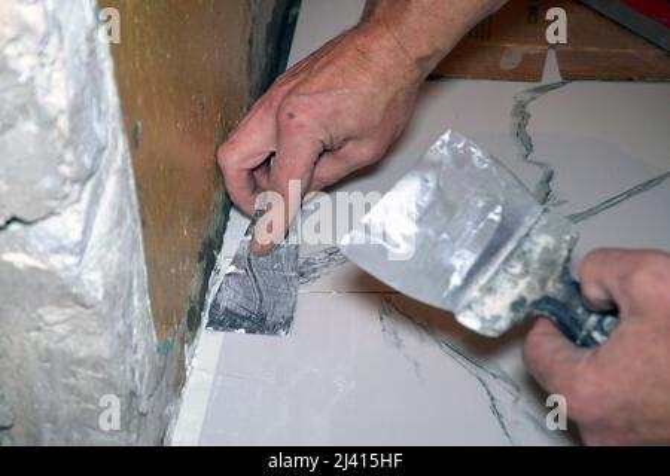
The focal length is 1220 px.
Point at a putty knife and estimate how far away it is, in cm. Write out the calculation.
Pixel: (474, 244)
Edge pixels: (384, 197), (617, 322)
Size in pixels = sqrt((617 - 384)**2 + (322 - 197)**2) = 264 px
True size ~ 16.0 cm
Depth = focal length * true size / size in pixels = 1220 * 16.0 / 264 = 73.9 cm
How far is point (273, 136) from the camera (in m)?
0.863
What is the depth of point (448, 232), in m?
0.745
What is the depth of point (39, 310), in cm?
68.2
